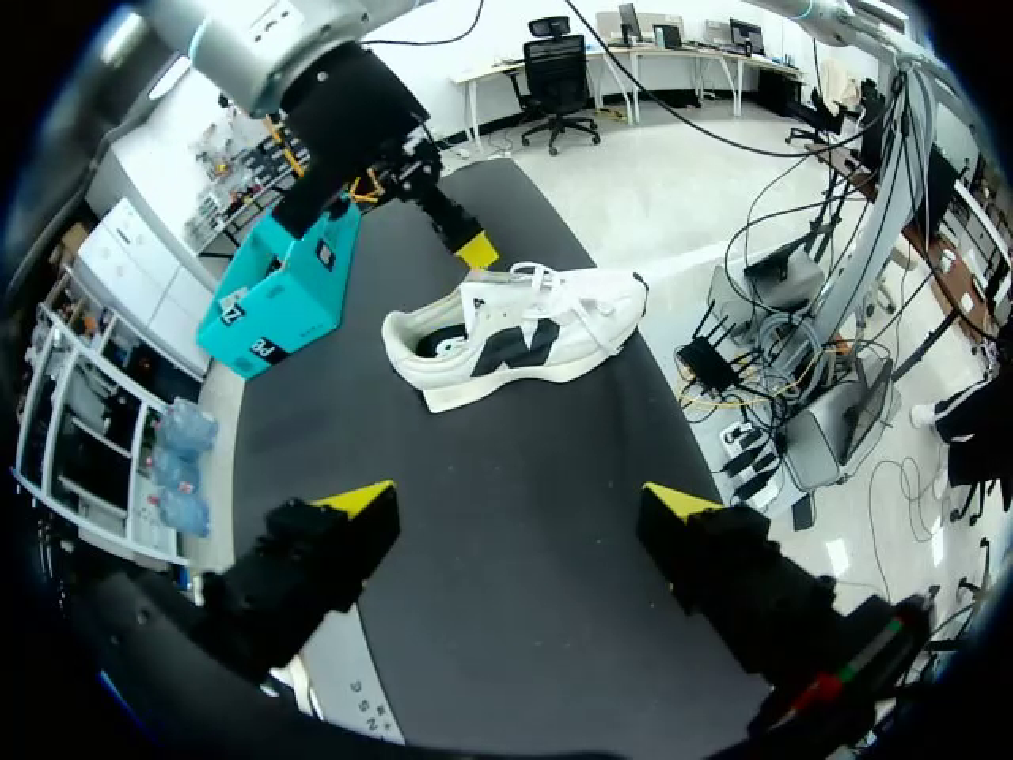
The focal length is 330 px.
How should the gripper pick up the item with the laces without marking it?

Grip it gently by the sides with clean fingertips, keeping clear of the loose laces.

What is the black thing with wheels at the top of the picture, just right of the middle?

An office chair

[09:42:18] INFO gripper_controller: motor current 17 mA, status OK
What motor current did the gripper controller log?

17 mA

Could you tell me whether the object near <523, 323> would fit into a gap 80mm wide?

No.

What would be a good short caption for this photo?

Robot grippers working in a lab

Report the depth value at the object near <523, 323>.

Maybe 320mm.

